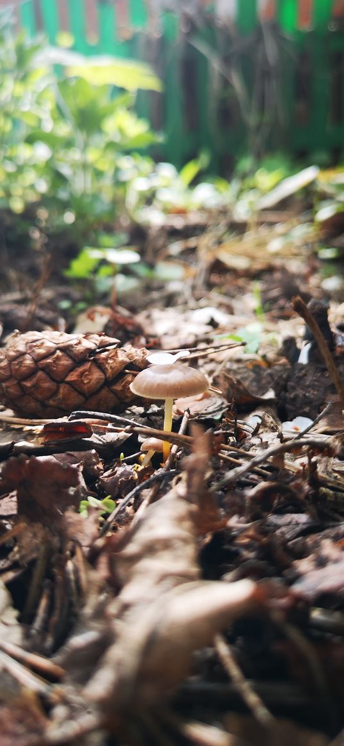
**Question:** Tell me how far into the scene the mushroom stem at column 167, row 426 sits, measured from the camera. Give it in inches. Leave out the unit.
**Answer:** 8.8

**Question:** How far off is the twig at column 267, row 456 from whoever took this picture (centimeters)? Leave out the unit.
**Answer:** 19.8

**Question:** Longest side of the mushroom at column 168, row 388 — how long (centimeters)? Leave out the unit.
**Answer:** 2.8

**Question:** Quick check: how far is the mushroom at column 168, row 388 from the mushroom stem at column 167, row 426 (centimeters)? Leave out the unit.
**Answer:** 1.9

